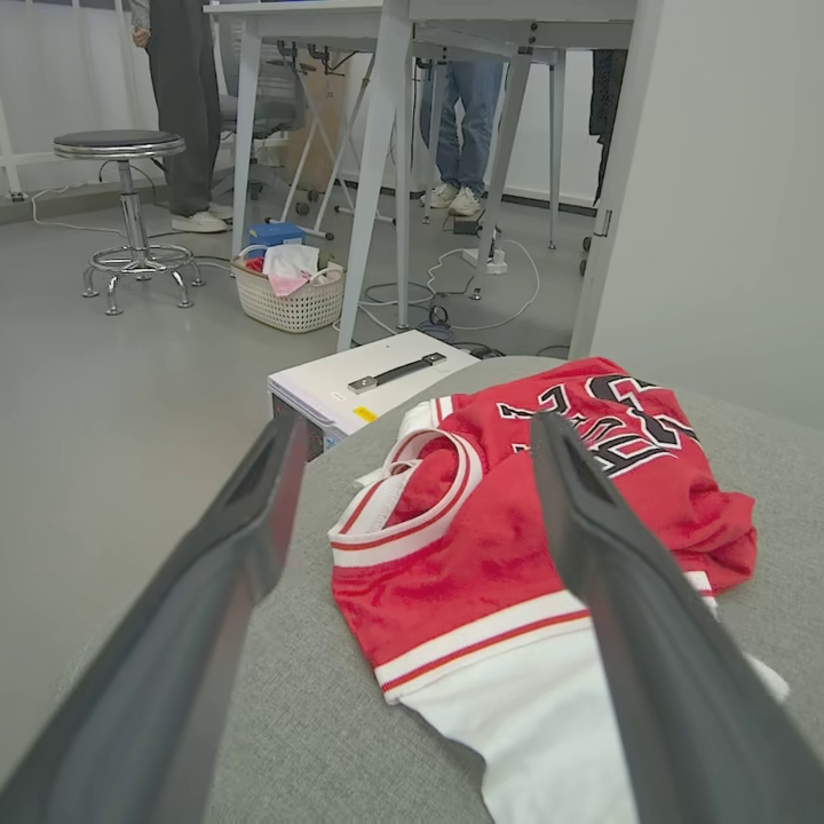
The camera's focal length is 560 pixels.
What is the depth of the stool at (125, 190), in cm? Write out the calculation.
True size: about 40.9 cm
Opposite edges: (117, 129), (137, 279)
Apparent size = sqrt((137 - 117)^2 + (279 - 129)^2) = 151 px
Distance from the camera = focal length * true size / apparent size = 560 * 40.9 / 151 = 151.7 cm
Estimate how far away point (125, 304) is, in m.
1.677
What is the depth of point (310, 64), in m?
2.525
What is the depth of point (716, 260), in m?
0.657
